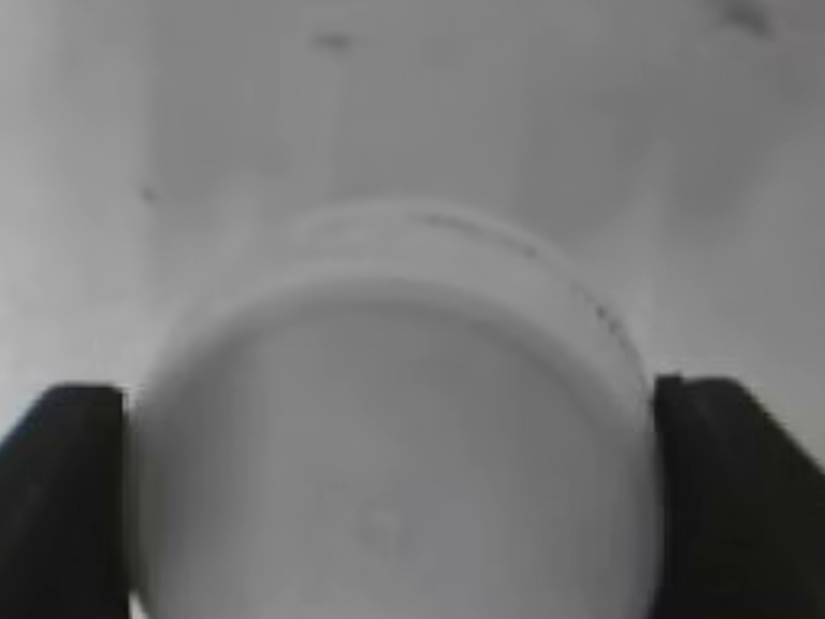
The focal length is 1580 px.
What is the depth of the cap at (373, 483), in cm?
10.8
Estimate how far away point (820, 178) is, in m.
0.138
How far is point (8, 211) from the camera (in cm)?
14.4
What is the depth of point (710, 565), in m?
0.100
